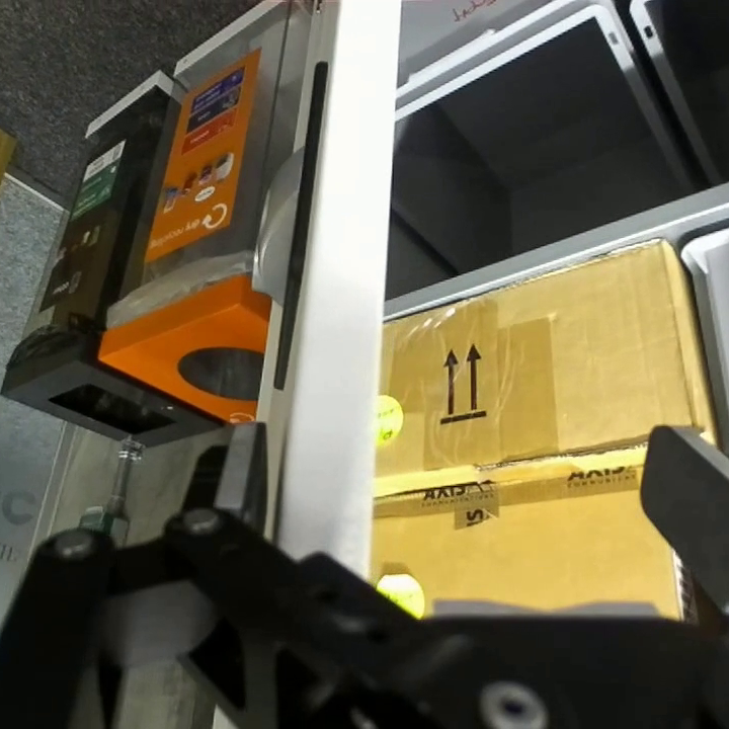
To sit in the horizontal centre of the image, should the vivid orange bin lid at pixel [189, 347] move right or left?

Right

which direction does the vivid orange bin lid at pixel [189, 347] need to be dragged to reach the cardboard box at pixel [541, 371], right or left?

Right

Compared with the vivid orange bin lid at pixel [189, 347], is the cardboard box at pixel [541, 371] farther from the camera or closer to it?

Closer

